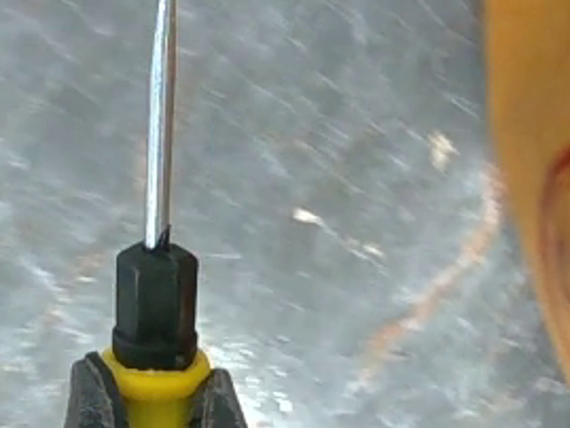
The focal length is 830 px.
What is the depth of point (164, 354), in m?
0.13
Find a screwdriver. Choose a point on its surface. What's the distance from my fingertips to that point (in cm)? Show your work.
Where the fingertips would meet: pixel (164, 385), depth: about 14.9 cm
Screwdriver: pixel (153, 357), depth: about 13.2 cm
Ahead = object depth - fingertip depth = 13.2 - 14.9 = -1.7 cm
Right of the fingertips: about -0.2 cm
Down from the fingertips: about -0.6 cm
Total distance = sqrt(ahead^2 + right^2 + down^2) = sqrt((-1.7)^2 + (-0.2)^2 + (-0.6)^2) = 1.8 cm
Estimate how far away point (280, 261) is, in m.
0.29
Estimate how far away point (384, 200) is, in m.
0.27
